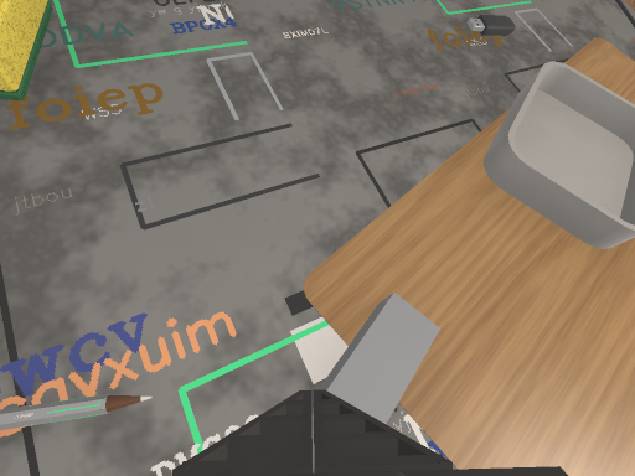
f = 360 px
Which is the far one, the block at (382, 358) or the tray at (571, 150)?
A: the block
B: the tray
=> B
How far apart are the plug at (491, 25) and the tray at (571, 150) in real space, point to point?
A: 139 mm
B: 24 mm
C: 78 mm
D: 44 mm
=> A
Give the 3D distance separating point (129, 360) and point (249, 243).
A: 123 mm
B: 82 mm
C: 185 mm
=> B
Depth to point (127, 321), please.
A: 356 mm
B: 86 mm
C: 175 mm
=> C
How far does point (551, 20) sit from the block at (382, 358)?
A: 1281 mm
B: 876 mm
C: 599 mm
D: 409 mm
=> D
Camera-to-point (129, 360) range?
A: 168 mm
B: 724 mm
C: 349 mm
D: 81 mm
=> A
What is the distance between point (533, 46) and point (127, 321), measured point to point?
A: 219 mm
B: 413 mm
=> B
